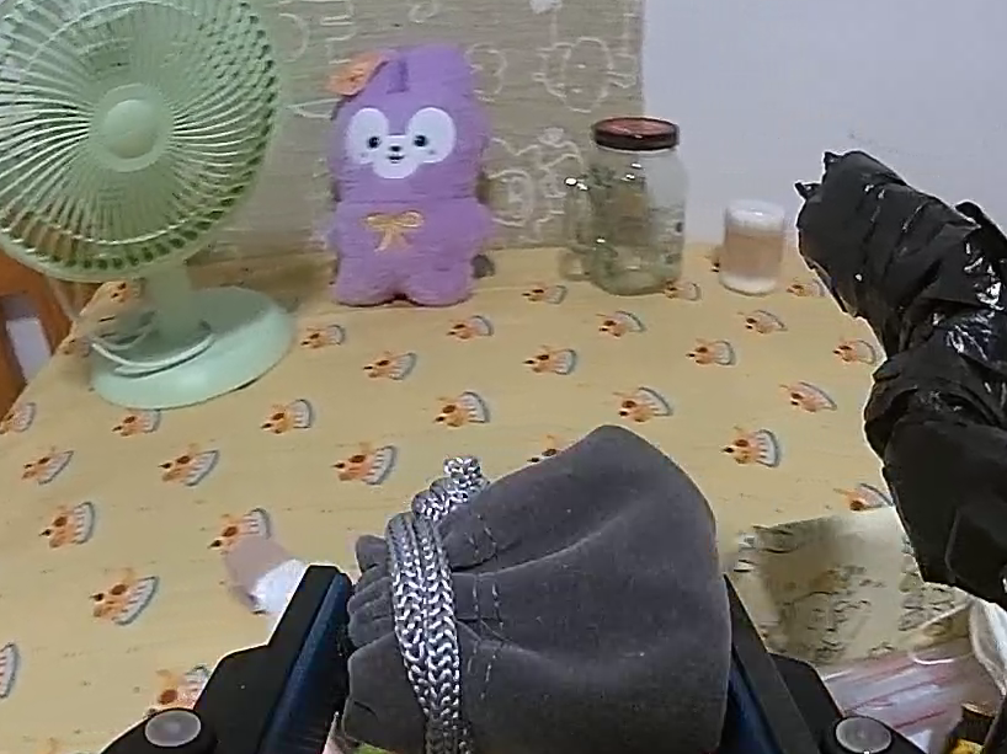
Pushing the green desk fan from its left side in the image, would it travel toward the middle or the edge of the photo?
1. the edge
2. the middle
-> 2.
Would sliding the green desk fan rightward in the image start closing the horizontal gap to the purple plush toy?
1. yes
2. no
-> 1.
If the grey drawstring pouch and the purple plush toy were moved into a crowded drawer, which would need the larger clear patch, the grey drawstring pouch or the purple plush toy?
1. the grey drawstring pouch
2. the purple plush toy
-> 2.
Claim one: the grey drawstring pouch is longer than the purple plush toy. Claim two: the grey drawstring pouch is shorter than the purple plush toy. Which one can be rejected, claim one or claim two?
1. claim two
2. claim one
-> 2.
